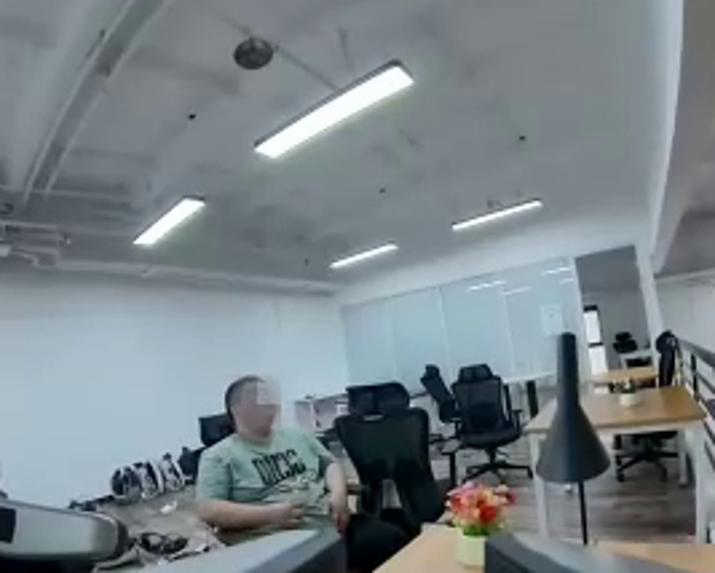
Prompt: Where along the depth axis is the surface at (x=92, y=477), counting from the camera?
Response: 4.03 m, roughly.

Prompt: camera distance: the surface at (x=212, y=140) less than the surface at (x=167, y=416)? Yes or no?
Response: Yes

Prompt: In this picture, how far from the camera is the surface at (x=459, y=287)?
Response: I'd say 6.04 m.

Prompt: Say which is nearer to the lens: the surface at (x=290, y=210) or the surface at (x=713, y=164).
Response: That would be the surface at (x=713, y=164).

Prompt: Please compute the straight-line distance between the surface at (x=92, y=477) and the surface at (x=290, y=210).
Response: Just about 4.41 m.

